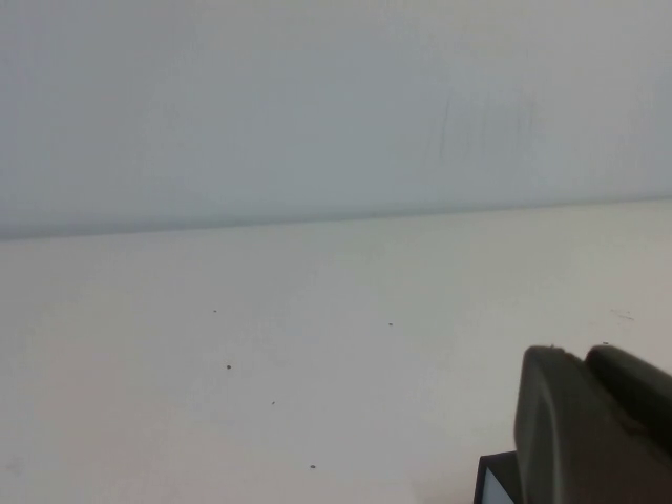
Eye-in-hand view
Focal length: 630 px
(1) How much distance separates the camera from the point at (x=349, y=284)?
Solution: 0.609 meters
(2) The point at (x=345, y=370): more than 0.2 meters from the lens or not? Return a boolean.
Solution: True
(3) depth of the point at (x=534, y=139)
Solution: 0.737 meters
